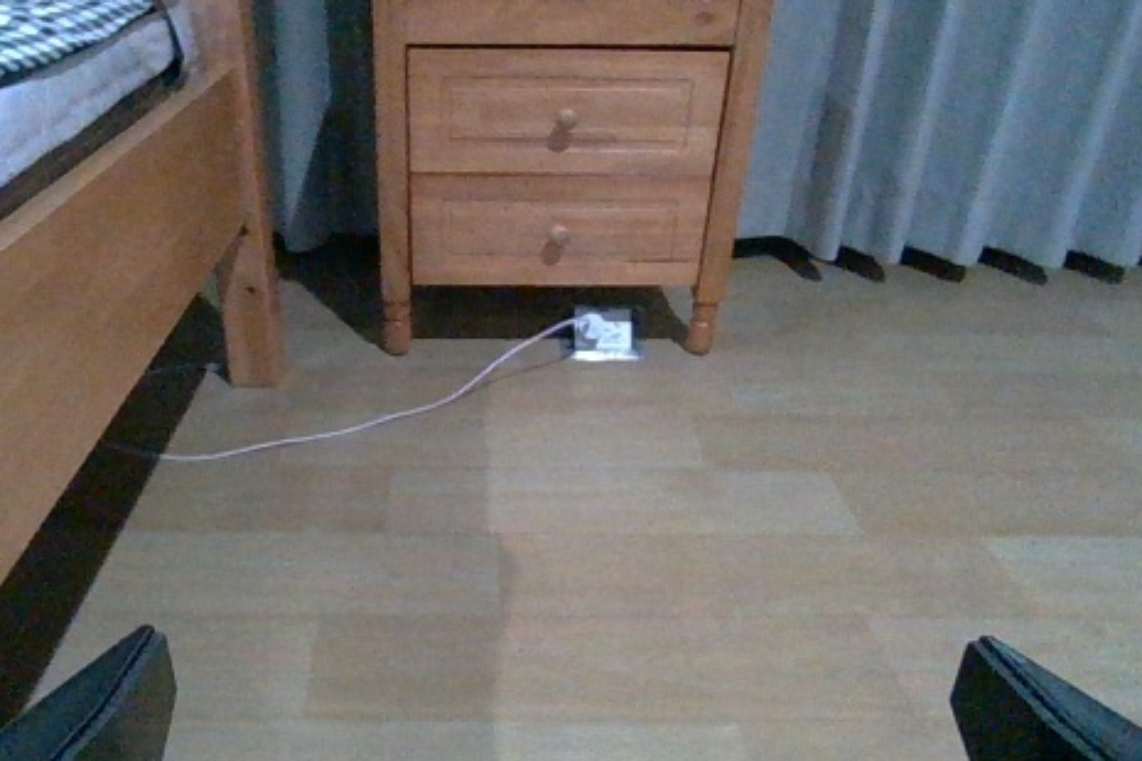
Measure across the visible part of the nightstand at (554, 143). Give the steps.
Real size ~ 44.1 cm
Edge pixels: (379, 143), (747, 143)
Size in the image = 747 - 379 = 368 px
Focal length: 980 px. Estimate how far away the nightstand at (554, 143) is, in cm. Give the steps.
Distance from the camera = focal length * real size / size in the image = 980 * 44.1 / 368 = 117.4 cm
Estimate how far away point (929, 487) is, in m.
1.069
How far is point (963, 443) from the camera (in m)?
1.152
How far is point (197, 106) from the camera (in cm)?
96.2
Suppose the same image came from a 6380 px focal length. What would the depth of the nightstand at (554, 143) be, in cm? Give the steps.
Distance from the camera = focal length * real size / size in the image = 6380 * 44.1 / 368 = 764.6 cm
